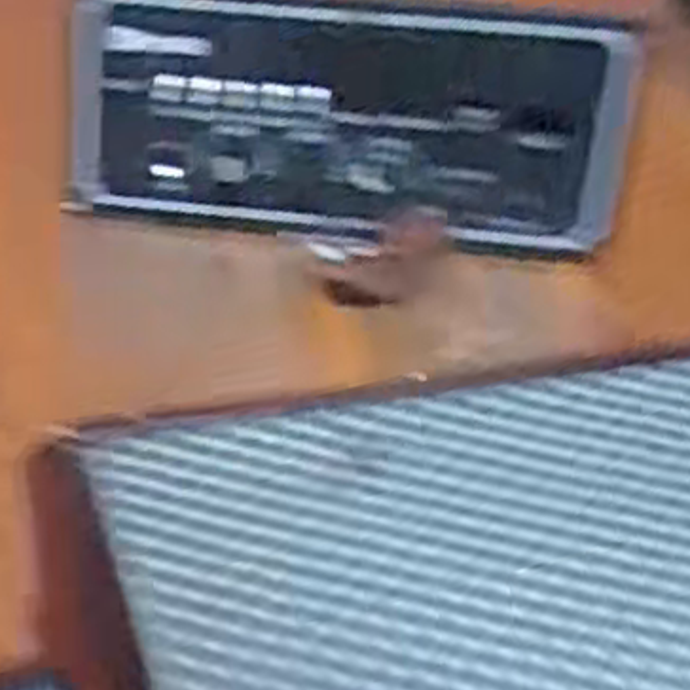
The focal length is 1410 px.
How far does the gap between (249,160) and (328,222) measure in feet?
0.092

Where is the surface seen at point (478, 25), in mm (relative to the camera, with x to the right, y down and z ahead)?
(31, -76, 361)

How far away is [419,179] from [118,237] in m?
0.086

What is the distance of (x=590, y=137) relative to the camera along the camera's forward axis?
0.377 meters

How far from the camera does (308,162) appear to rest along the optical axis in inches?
15.10

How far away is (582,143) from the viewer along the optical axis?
0.378m

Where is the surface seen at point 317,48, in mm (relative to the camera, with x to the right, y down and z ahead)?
(-8, -73, 367)

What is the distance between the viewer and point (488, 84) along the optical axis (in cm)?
36.9

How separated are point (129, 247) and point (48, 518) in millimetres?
226

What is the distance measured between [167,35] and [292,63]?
0.033m

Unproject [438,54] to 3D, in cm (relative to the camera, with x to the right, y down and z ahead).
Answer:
(2.2, -7.0, 36.4)

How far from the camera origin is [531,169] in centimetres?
38.1

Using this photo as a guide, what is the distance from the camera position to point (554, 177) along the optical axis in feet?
1.255

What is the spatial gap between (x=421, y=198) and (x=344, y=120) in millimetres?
29

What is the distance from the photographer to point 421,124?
376 millimetres

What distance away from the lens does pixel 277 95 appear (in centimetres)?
37.6

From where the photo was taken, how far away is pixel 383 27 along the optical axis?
0.361 meters

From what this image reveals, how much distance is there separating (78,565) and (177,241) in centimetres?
22.5
